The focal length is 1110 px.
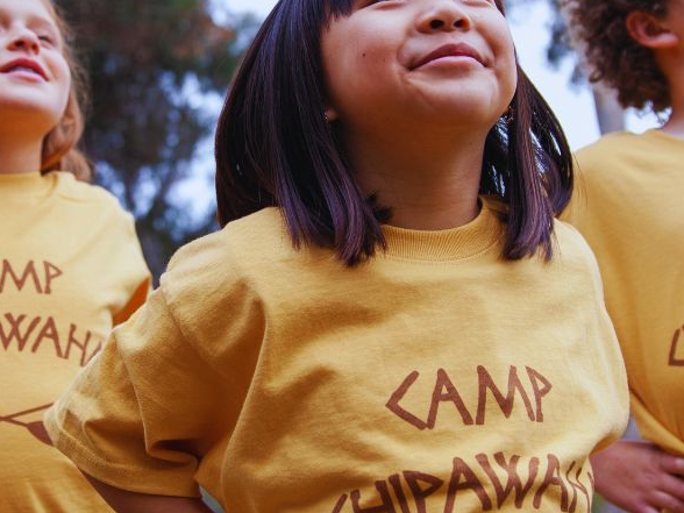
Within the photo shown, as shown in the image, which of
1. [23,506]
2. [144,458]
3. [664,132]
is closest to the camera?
[144,458]

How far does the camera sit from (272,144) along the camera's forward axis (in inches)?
52.4

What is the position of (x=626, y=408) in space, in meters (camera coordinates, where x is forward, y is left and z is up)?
(1.38, -0.34, -0.18)

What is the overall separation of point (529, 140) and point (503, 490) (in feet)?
1.56

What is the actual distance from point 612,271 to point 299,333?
83cm

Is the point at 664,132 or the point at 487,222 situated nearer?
the point at 487,222

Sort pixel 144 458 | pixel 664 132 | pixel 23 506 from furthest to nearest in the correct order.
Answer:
pixel 664 132 > pixel 23 506 > pixel 144 458

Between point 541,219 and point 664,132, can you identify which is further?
point 664,132

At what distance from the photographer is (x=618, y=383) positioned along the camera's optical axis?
4.57ft

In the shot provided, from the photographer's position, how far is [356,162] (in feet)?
4.48

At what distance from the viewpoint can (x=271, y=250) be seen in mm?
1260

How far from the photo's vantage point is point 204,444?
133 cm

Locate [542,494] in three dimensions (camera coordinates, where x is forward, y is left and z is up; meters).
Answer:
(1.21, -0.21, -0.25)

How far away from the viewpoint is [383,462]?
1.19 meters

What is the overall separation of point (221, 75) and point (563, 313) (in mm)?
13221

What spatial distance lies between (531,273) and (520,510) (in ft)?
0.94

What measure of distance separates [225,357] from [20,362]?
0.70 m

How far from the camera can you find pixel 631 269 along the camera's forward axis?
74.3 inches

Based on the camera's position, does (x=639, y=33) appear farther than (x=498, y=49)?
Yes

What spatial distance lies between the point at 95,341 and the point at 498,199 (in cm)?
80

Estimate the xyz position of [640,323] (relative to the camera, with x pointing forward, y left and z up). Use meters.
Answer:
(1.86, -0.48, -0.11)

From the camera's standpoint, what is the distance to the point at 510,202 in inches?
55.7

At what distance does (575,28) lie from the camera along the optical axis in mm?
2464
